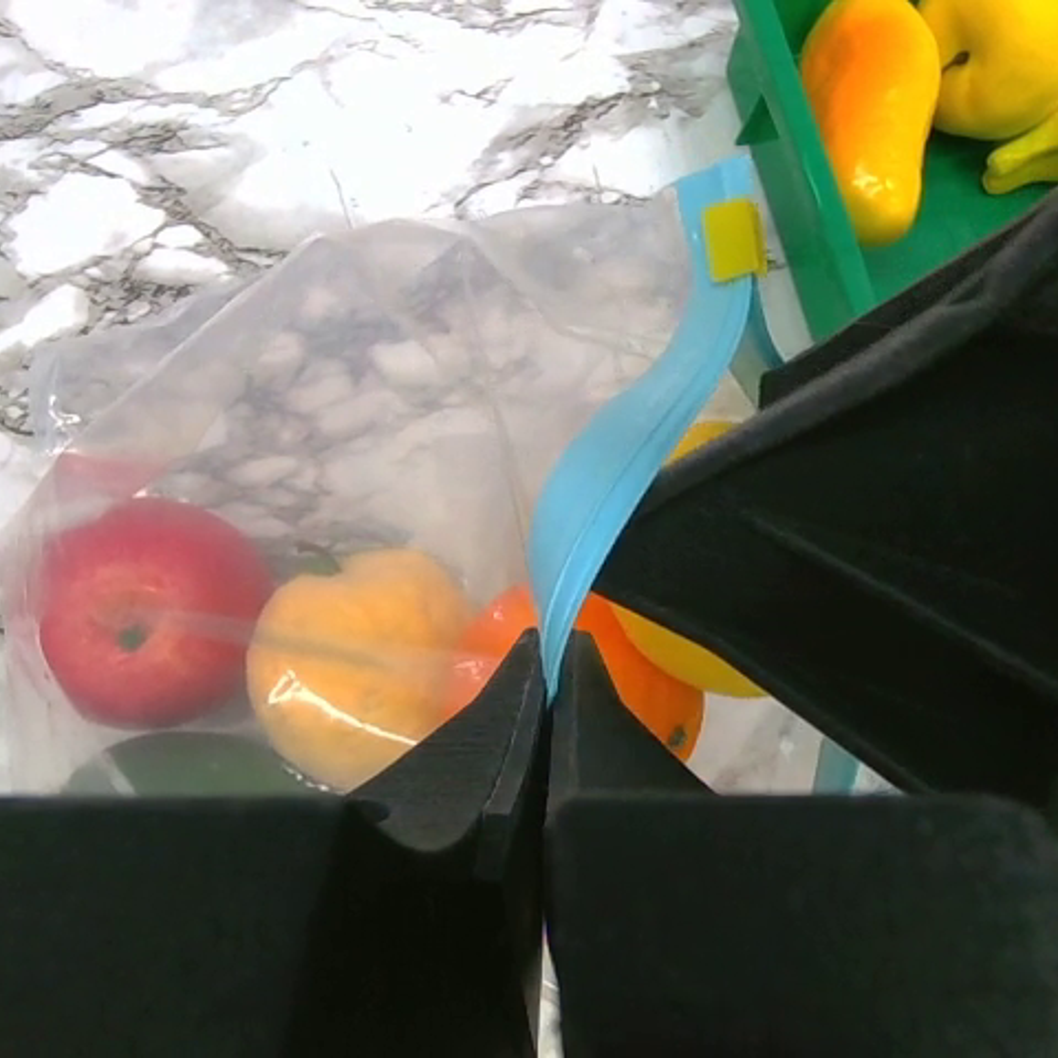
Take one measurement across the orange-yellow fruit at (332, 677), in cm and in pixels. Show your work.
Physical size ≈ 7.6 cm
Opposite edges: (264, 731), (455, 582)
Size in pixels = sqrt((455 - 264)^2 + (731 - 582)^2) = 242 px
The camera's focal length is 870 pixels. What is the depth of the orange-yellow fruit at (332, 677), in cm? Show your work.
Depth = focal length * physical size / size in pixels = 870 * 7.6 / 242 = 27.3 cm
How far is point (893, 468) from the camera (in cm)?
10.1
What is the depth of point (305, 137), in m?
0.366
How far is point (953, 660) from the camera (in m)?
0.105
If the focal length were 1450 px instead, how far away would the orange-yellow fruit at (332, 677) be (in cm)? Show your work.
Depth = focal length * physical size / size in pixels = 1450 * 7.6 / 242 = 45.5 cm
